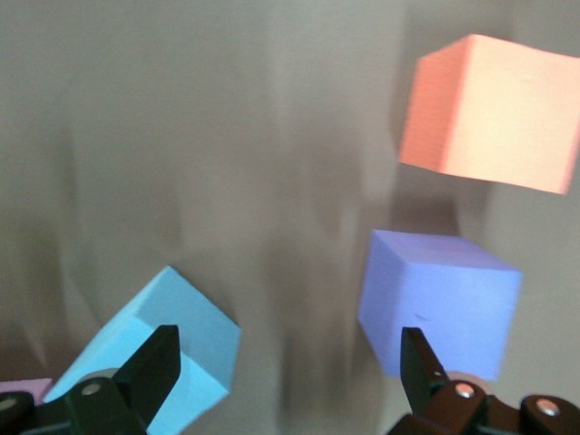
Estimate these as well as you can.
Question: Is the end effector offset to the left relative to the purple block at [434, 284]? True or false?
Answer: True

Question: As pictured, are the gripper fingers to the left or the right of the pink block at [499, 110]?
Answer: Left

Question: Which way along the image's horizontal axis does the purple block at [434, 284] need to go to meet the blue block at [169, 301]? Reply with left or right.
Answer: Left

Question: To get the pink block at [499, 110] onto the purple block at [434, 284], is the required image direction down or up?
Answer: Down

